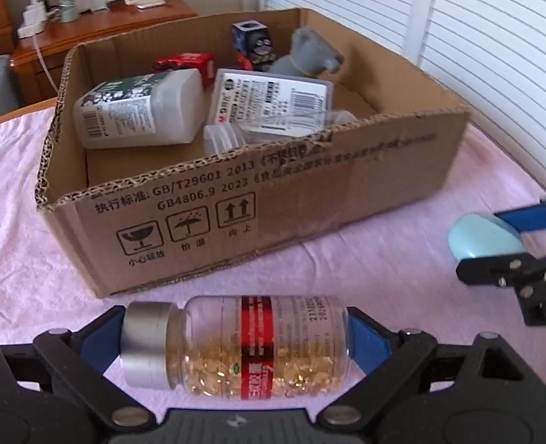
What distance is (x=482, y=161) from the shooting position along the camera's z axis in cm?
29.1

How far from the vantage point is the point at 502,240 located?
189 millimetres

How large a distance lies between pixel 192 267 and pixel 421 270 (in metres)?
0.138

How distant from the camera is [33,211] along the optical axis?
223 millimetres

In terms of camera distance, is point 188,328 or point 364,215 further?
point 364,215

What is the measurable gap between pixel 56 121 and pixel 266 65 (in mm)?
215

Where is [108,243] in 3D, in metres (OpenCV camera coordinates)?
(-0.075, 0.010, 0.151)

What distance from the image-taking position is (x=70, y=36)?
661mm

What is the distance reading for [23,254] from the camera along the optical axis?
19.6 centimetres

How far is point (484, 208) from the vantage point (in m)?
0.251

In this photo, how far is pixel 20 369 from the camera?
70 mm

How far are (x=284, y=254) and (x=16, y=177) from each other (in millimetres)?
233

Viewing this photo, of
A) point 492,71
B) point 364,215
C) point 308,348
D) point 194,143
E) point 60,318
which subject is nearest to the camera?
point 308,348

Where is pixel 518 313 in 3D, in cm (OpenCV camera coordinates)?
(16.3, 5.8, 18.9)

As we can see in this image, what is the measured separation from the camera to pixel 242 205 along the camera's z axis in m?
0.171

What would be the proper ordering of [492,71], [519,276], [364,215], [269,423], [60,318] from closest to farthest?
[269,423] → [519,276] → [60,318] → [364,215] → [492,71]

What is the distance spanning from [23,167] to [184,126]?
0.536ft

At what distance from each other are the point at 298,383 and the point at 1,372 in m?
0.092

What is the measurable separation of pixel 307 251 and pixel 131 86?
0.161 metres

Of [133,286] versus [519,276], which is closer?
[519,276]

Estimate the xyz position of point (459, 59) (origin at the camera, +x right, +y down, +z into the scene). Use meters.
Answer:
(0.318, -0.268, 0.497)

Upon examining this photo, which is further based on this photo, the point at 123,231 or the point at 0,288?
the point at 0,288

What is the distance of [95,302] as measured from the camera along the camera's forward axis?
180mm
